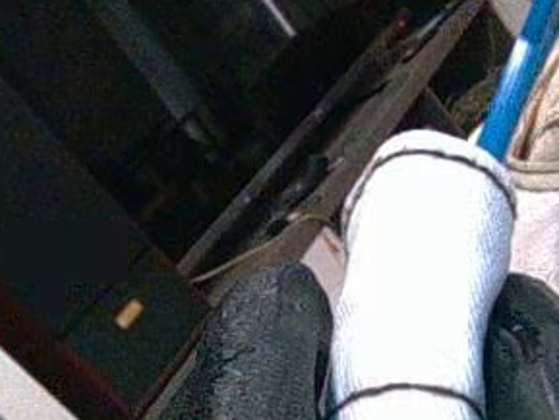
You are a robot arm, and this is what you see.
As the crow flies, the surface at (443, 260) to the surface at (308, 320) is 1.5 cm.
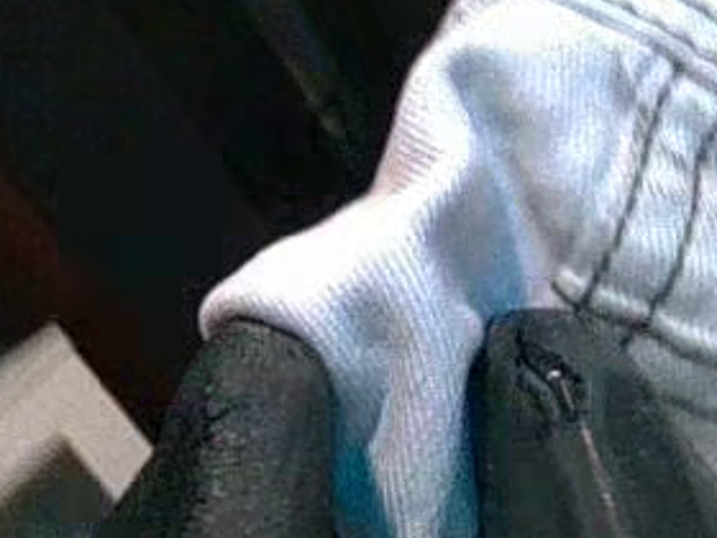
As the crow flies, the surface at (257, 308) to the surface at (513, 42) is 4.0 cm.
